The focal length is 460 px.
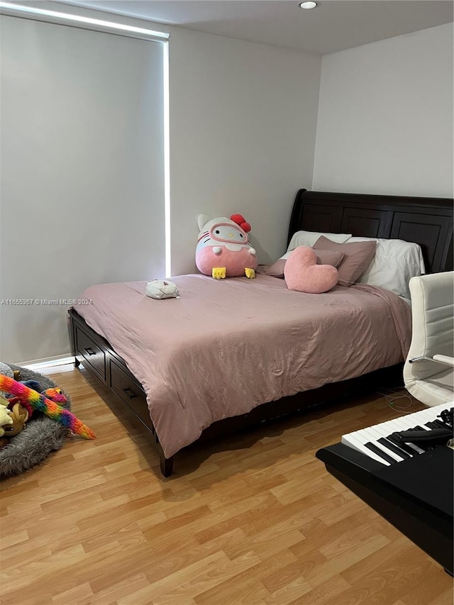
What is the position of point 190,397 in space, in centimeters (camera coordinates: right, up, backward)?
(-17, -44, -212)

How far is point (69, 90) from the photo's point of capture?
3027 mm

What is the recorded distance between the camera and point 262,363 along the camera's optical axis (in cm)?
238

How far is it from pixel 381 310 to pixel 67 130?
2.39m

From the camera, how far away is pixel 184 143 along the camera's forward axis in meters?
3.50

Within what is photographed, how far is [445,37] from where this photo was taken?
303 centimetres

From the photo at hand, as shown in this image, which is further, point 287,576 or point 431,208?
point 431,208

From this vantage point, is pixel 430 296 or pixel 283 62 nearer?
pixel 430 296

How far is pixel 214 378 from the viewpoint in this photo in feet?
7.26

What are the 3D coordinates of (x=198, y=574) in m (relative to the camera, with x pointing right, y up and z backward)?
(-0.10, -0.99, -1.66)

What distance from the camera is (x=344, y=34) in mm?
3305

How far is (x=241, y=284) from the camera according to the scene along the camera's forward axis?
3305mm

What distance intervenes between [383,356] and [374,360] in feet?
0.27

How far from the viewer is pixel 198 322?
7.95 feet

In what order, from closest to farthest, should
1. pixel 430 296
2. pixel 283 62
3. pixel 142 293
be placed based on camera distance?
1. pixel 430 296
2. pixel 142 293
3. pixel 283 62

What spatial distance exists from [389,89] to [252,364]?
2448 millimetres

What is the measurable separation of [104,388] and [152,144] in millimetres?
1809

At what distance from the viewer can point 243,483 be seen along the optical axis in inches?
85.0

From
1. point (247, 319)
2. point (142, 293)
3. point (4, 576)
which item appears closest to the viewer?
point (4, 576)

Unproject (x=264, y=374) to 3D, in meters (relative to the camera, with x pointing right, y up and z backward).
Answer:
(0.19, -0.37, -2.38)

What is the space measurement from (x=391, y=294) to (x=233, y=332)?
1276 mm

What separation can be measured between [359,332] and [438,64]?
1.94 metres

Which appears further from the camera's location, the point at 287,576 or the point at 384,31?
the point at 384,31
